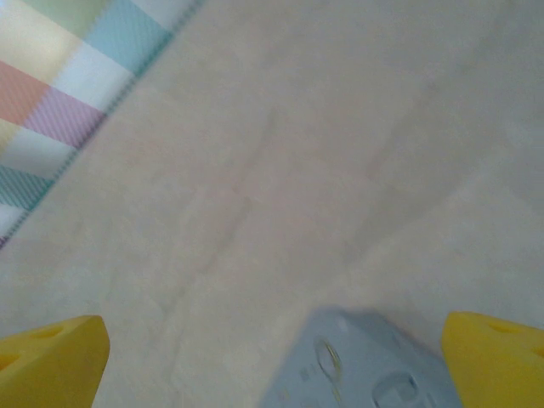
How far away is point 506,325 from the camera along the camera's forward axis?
3.16 inches

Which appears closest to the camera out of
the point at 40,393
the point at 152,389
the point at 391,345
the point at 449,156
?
the point at 40,393

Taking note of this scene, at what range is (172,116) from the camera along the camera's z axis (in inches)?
17.24

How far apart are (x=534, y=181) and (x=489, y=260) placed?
0.06 m

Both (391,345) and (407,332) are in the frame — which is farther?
(407,332)

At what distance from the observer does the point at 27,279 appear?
1.805 ft

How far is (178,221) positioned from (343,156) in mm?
203

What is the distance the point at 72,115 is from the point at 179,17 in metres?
0.23

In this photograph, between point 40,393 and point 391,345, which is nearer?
point 40,393

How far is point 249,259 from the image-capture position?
0.32 metres

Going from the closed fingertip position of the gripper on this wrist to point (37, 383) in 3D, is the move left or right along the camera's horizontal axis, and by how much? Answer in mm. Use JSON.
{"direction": "left", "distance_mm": 49}

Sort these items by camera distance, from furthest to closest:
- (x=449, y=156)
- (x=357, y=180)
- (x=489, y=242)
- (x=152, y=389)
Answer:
(x=152, y=389), (x=357, y=180), (x=449, y=156), (x=489, y=242)

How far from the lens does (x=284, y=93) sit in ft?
1.13

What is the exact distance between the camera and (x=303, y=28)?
0.35m

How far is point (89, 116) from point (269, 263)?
1.450 ft

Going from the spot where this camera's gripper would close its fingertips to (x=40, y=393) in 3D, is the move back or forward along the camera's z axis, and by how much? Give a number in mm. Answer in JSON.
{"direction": "back", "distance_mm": 23}

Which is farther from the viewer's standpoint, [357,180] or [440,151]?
[357,180]

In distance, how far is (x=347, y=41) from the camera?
12.45 inches

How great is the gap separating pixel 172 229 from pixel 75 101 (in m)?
0.31

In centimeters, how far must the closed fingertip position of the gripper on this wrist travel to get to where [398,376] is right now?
10.2

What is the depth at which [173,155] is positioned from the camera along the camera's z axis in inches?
16.42

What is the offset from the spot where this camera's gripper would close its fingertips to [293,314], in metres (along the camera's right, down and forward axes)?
(0.020, 0.056, 0.186)

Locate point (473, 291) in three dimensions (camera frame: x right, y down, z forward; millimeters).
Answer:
(133, 56, 214)

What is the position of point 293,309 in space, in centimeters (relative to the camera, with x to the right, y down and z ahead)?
(2.1, 8.8, 28.0)

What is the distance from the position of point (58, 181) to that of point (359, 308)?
55.5 cm

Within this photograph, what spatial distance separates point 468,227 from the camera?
22.4cm

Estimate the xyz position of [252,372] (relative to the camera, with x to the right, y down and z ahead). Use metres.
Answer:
(-0.013, 0.144, 0.286)
